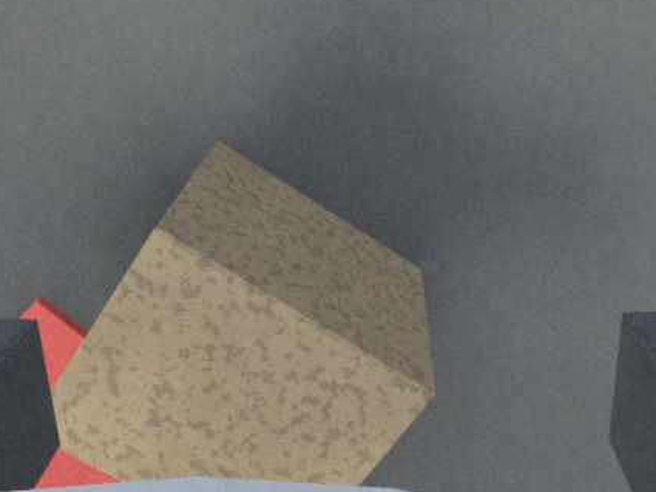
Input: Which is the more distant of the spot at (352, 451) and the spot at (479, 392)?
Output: The spot at (479, 392)
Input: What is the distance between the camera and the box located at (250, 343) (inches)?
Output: Approximately 6 inches
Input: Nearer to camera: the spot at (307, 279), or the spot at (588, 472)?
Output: The spot at (307, 279)
